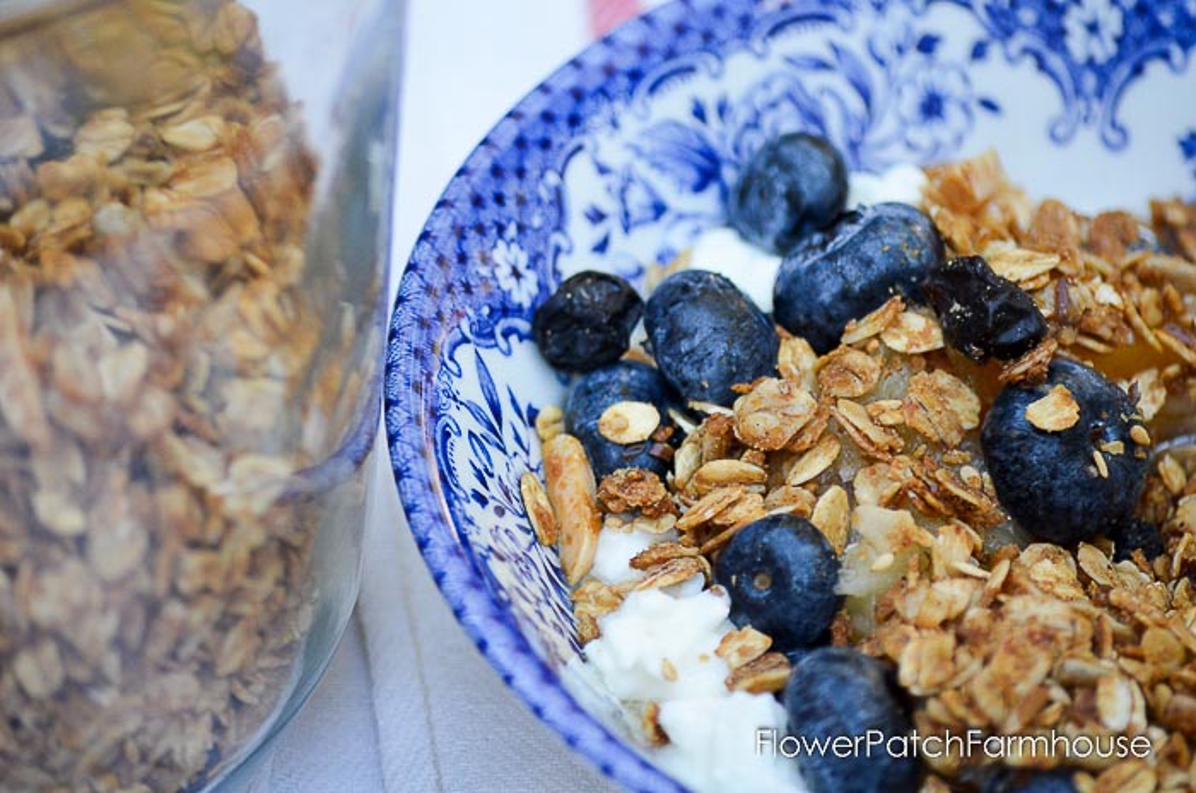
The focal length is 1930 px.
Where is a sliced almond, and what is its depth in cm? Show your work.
Pixel: (573, 505)
Endpoints: (564, 434), (581, 578)
Apparent span = sqrt((581 - 564)^2 + (578 - 434)^2) = 145 px
Actual span ≈ 1.4 cm
Distance from the camera = focal length * actual span / apparent span = 1930 * 1.4 / 145 = 18.6 cm
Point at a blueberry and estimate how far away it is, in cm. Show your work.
Pixel: (1065, 458)
Endpoints: (1051, 364), (1084, 539)
Apparent span = sqrt((1084 - 1051)^2 + (539 - 364)^2) = 178 px
Actual span ≈ 1.6 cm
Distance from the camera = focal length * actual span / apparent span = 1930 * 1.6 / 178 = 17.3 cm
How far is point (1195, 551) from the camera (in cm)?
17.9
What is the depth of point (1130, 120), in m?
0.22
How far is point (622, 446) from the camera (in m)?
0.18
